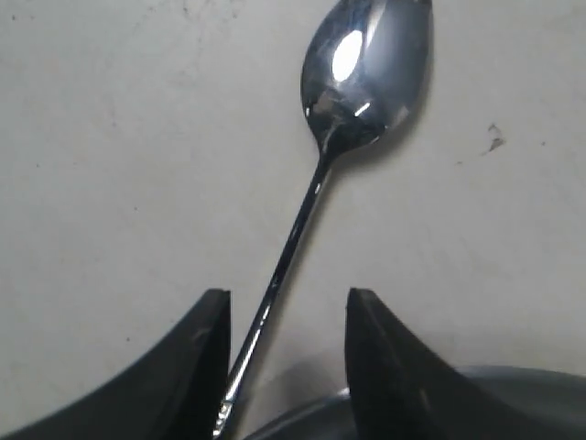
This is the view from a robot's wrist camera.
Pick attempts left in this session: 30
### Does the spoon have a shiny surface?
Yes, the spoon is shiny and reflects light.

### which one closer to camera, the spoon at pixel (x=366, y=68) or pixel (x=287, y=332)?
spoon at pixel (x=366, y=68)

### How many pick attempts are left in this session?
30 pick attempts

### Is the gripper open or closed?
The gripper is open, with a gap between its two fingers.

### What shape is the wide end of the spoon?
Oval

